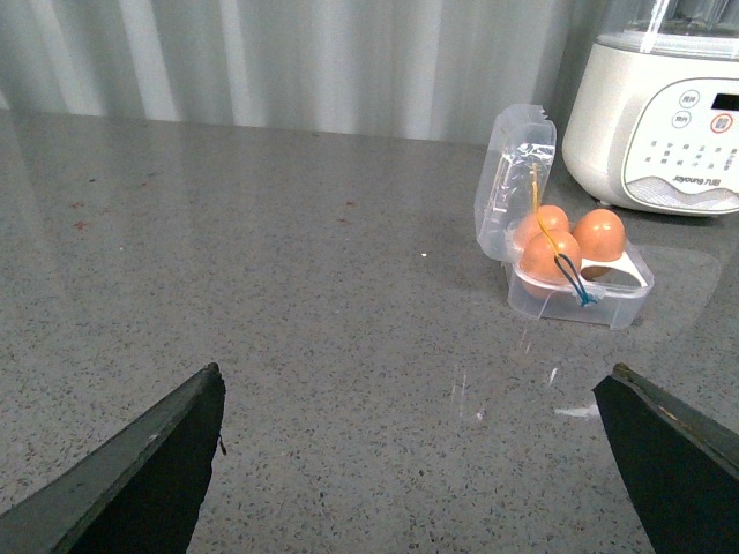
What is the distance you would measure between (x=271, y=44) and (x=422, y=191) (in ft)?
1.182

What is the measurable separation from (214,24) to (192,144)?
191 millimetres

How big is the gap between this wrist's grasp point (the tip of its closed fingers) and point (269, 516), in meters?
0.146

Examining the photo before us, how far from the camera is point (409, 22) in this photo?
666 millimetres

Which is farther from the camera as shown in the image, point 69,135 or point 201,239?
point 69,135

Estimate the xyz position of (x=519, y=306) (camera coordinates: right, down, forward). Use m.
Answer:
(0.113, 0.017, 0.347)

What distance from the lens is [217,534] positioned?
20.1 cm

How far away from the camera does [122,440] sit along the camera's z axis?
0.241 ft

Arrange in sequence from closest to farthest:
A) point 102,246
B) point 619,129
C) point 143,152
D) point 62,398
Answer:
point 62,398 → point 102,246 → point 619,129 → point 143,152

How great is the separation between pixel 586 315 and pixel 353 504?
220 millimetres

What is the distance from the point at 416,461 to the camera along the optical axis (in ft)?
0.775

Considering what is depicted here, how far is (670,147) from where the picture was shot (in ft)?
1.500

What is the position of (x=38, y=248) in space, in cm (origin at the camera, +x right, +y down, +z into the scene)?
(-28.7, -3.1, 39.7)

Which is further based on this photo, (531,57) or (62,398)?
(531,57)

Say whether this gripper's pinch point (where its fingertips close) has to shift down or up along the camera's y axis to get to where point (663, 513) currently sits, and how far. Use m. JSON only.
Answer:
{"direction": "down", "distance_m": 0.020}

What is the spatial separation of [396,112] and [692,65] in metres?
0.405

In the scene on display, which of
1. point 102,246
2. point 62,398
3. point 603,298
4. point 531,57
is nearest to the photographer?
point 62,398

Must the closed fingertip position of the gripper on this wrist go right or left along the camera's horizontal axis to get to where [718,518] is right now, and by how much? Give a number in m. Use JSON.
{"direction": "right", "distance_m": 0.046}

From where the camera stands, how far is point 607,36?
20.17 inches

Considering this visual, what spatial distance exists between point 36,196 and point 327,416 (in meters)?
0.438

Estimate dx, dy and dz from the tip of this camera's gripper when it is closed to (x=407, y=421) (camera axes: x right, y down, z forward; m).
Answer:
(0.013, 0.056, 0.156)

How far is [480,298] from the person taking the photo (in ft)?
1.193

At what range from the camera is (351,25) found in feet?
2.214

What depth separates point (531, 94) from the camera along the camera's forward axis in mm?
699

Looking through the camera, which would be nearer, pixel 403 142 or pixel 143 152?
pixel 143 152

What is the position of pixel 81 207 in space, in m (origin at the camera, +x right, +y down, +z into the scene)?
(-0.296, -0.079, 0.471)

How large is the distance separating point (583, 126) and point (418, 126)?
0.909 ft
